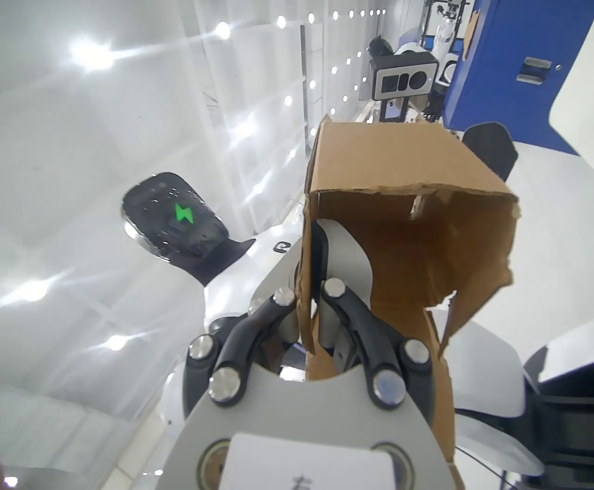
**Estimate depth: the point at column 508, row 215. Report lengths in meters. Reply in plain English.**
Estimated at 0.09 metres.

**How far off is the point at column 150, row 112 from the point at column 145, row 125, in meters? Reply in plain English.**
Roughly 0.21 metres.

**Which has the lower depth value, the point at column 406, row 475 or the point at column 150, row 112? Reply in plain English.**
The point at column 406, row 475, it seems.

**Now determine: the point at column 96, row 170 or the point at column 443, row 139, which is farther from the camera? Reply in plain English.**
My answer is the point at column 96, row 170.

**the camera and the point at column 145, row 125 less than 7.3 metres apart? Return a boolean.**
True

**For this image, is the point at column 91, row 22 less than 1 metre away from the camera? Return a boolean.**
False

